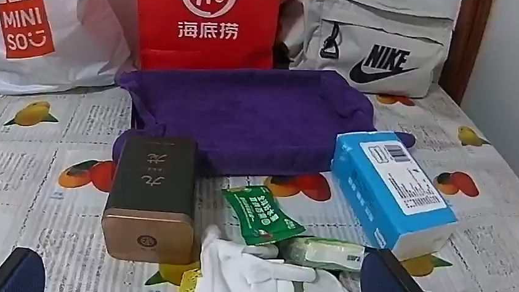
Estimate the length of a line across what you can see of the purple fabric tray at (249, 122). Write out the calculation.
Actual span ≈ 34.6 cm
Opposite edges: (132, 122), (373, 122)
Span in pixels = 373 - 132 = 241 px
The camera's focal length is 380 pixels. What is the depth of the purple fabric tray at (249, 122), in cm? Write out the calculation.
Depth = focal length * actual span / span in pixels = 380 * 34.6 / 241 = 54.6 cm
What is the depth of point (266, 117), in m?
0.56
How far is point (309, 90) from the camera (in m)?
0.62
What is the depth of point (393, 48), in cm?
60.1
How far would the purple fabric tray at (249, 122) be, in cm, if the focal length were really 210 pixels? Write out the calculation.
Depth = focal length * actual span / span in pixels = 210 * 34.6 / 241 = 30.1 cm
